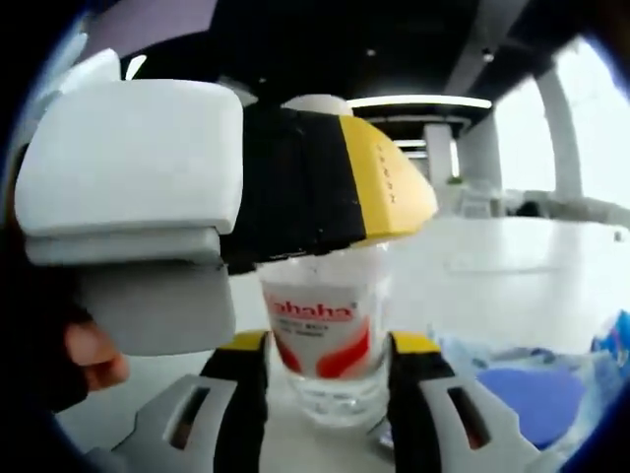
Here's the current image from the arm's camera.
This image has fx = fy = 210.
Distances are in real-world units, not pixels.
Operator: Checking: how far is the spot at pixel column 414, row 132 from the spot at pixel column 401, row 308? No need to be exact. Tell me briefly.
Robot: My estimate is 587 cm.
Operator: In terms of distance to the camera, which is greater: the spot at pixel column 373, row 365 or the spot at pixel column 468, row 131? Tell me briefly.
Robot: The spot at pixel column 468, row 131 is more distant.
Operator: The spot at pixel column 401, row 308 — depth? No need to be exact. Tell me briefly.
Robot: 23 cm or so.
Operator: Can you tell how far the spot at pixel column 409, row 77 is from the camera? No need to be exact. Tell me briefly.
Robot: Depth: 258 cm.
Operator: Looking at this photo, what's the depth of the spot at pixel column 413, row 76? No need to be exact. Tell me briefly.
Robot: It's about 254 cm away.
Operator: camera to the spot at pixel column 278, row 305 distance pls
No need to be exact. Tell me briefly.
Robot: 7 cm from the camera.
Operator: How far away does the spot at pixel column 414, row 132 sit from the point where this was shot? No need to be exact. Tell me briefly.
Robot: 470 cm from the camera.
